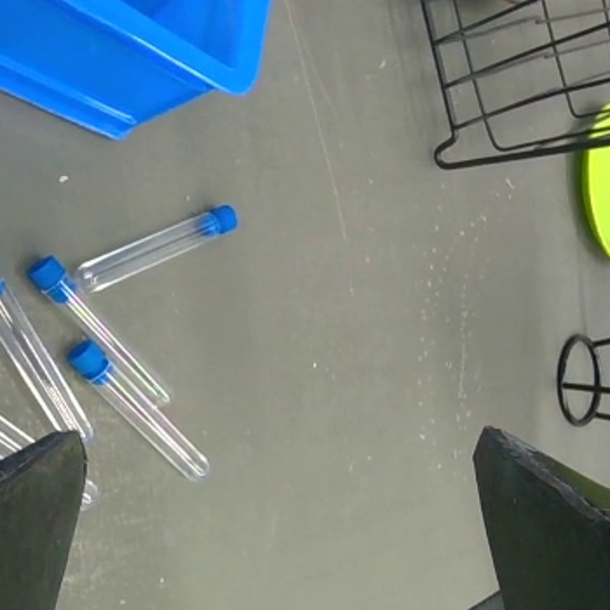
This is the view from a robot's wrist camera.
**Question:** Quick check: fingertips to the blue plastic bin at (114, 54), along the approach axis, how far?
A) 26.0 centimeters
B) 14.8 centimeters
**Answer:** B

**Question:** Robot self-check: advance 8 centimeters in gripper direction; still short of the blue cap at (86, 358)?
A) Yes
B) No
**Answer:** A

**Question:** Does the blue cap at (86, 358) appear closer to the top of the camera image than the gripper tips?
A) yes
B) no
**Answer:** A

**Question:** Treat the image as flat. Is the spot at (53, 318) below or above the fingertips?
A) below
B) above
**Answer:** B

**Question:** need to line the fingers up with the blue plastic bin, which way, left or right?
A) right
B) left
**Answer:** B

